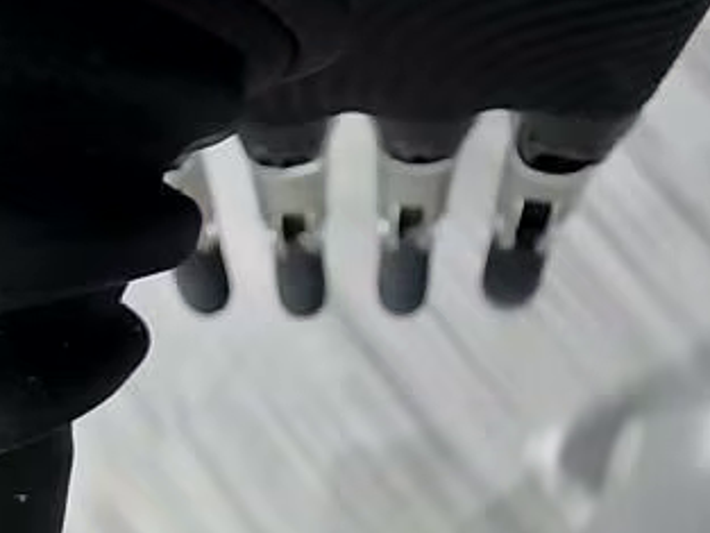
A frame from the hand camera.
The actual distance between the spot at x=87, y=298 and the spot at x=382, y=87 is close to 56 millimetres.
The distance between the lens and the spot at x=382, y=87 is 104 millimetres.
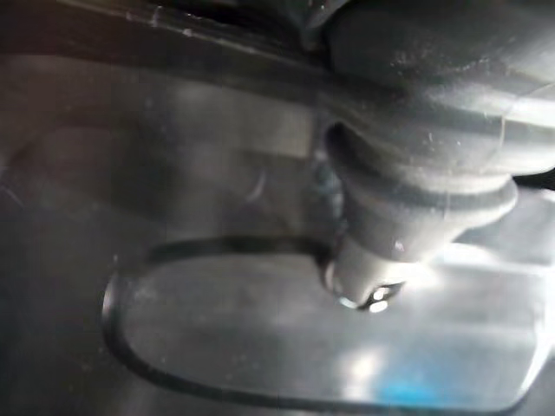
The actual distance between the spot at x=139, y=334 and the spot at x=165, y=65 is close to 105 millimetres.
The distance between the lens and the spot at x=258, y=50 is 73 millimetres.
